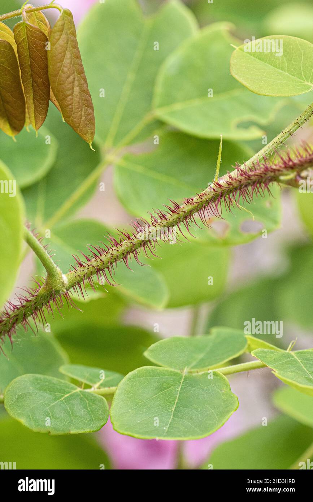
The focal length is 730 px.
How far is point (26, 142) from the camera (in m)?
0.20
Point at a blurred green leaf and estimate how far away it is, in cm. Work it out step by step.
Location: (208, 90)
Endpoints: (172, 53), (255, 137)
Apparent span = √((255 − 172)² + (137 − 53)²) = 118 px
Physical span ≈ 3.2 cm
Distance from the camera = focal length × physical span / apparent span = 730 × 3.2 / 118 = 19.8 cm
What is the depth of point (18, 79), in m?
0.14
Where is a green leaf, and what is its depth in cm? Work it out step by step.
Location: (188, 182)
Endpoints: (118, 159), (279, 220)
Apparent span = √((279 − 118)² + (220 − 159)²) = 172 px
Physical span ≈ 4.7 cm
Distance from the camera = focal length × physical span / apparent span = 730 × 4.7 / 172 = 19.9 cm
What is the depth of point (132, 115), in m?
0.21
